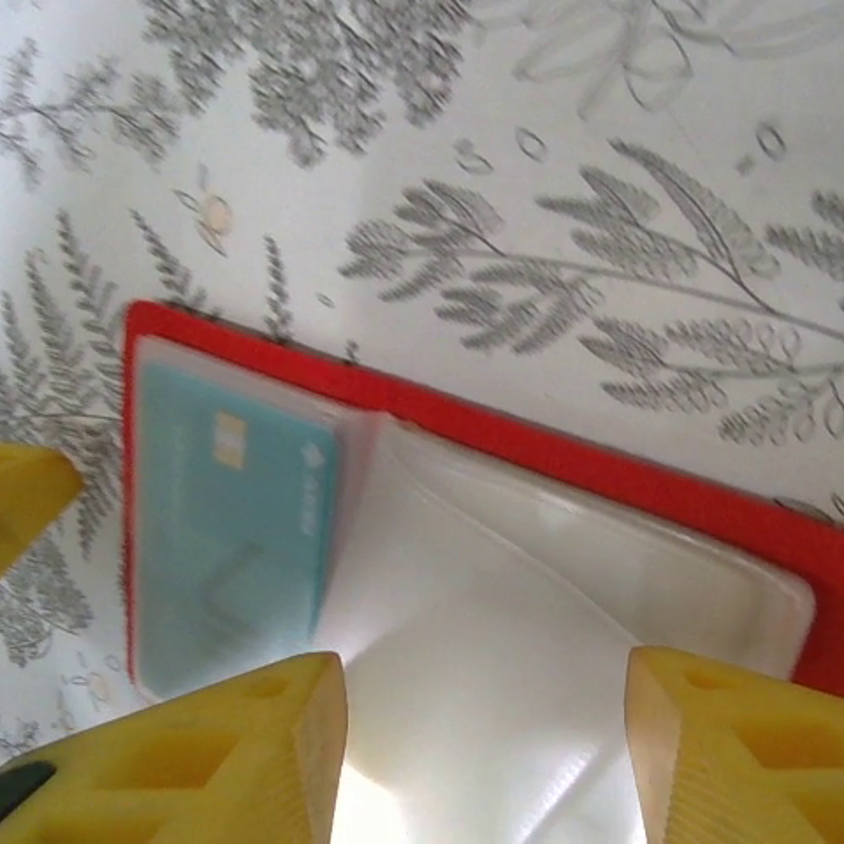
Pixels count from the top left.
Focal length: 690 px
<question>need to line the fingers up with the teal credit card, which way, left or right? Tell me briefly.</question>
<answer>Left.</answer>
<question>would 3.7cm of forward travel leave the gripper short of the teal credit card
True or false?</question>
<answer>True.</answer>
